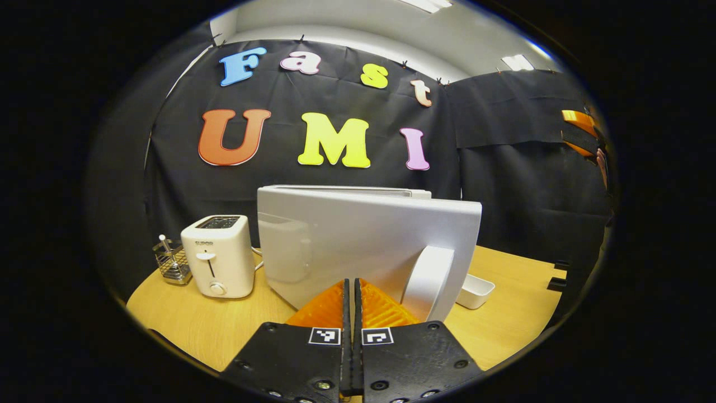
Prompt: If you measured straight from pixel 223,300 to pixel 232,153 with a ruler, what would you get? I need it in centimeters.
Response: 62.3 centimetres

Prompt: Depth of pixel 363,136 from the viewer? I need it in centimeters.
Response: Looks like 84.8 centimetres.

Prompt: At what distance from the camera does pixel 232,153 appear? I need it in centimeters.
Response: 58.5 centimetres.

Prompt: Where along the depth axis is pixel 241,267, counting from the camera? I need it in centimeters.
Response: Pixel 241,267 sits about 26.7 centimetres away.

